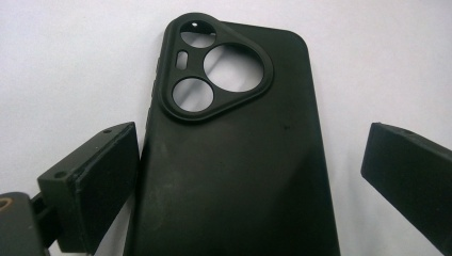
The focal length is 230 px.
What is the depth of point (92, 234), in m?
0.059
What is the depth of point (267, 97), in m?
0.107
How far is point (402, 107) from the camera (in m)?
0.132
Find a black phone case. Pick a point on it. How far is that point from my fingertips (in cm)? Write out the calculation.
Where the fingertips would meet: pixel (246, 132), depth ≈ 11.2 cm
Black phone case: pixel (235, 195), depth ≈ 8.7 cm
Ahead = object depth - fingertip depth = 8.7 - 11.2 = -2.5 cm
Right of the fingertips ≈ -0.6 cm
Down from the fingertips ≈ 2.3 cm
Total distance = √(ahead² + right² + down²) = √((-2.5)² + (-0.6)² + 2.3²) = 3.4 cm
